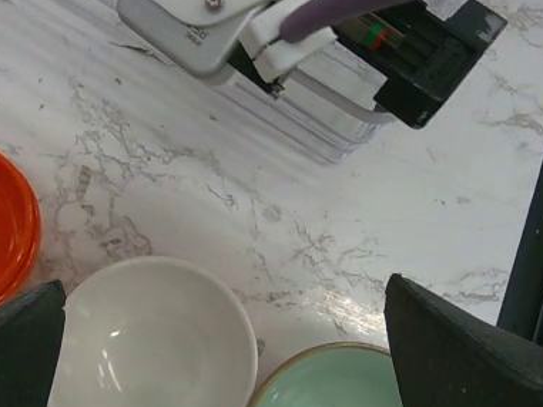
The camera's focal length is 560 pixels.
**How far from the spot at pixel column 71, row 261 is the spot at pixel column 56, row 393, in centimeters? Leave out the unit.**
10.3

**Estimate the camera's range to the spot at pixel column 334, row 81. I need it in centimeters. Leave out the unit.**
43.9

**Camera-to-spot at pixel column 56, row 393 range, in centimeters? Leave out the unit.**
28.7

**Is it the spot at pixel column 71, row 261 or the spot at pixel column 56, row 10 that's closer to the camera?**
spot at pixel column 71, row 261

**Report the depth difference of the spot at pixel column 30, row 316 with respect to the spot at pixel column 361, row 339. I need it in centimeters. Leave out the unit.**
-24.7

